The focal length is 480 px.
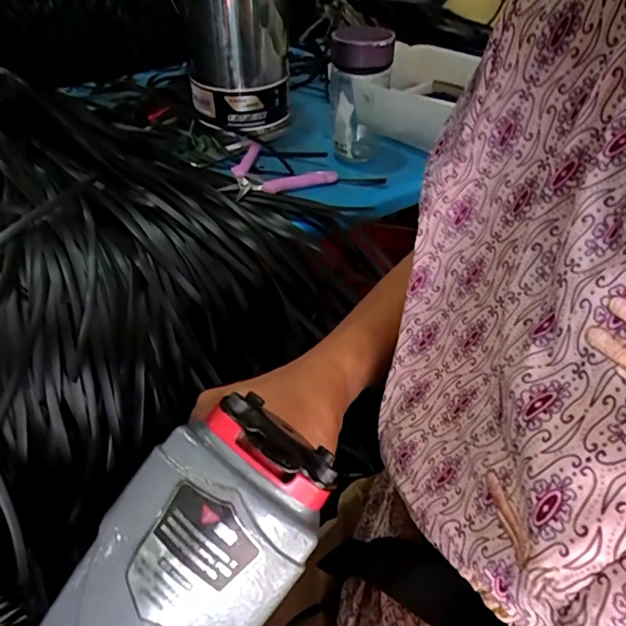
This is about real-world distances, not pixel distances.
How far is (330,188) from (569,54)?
435mm

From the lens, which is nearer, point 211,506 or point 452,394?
point 211,506

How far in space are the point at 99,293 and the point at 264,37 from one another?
43.6cm

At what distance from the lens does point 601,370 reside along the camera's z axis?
0.156 m

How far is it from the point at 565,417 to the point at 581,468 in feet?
0.057

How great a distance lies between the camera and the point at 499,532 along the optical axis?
6.91 inches

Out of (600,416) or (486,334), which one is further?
(486,334)

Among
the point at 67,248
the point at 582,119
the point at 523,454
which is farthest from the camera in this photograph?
the point at 67,248

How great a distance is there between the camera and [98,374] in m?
0.448

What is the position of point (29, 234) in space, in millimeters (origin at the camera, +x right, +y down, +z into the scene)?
(-275, -76, 463)

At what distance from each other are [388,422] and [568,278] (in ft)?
0.440

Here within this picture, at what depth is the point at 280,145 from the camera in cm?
71.6

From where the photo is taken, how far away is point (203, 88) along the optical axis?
68.1 centimetres

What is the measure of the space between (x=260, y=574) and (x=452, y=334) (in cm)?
15.7

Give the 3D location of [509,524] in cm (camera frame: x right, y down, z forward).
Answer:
(7.1, 7.6, 17.2)

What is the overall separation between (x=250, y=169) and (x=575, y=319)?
54.9 cm

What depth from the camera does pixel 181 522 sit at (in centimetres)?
14.5

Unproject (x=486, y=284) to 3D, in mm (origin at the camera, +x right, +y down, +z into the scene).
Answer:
(87, -14, 240)

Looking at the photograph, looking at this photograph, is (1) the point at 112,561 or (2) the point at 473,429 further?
(2) the point at 473,429

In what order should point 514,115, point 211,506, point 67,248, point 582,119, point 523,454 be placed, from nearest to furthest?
point 211,506
point 523,454
point 582,119
point 514,115
point 67,248

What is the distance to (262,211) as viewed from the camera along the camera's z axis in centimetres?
59.2

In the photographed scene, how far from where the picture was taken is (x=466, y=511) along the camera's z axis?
0.644 feet

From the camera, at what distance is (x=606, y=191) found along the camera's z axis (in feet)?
0.570
